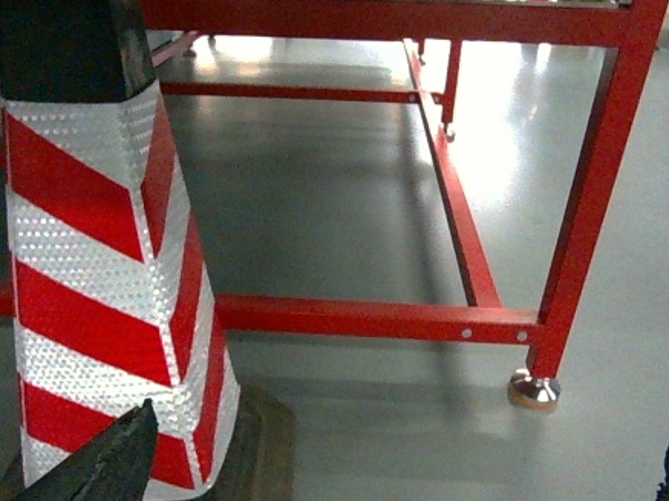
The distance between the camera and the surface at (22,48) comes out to 485 mm.
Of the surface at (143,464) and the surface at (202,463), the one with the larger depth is the surface at (202,463).
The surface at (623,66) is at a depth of 704 mm.
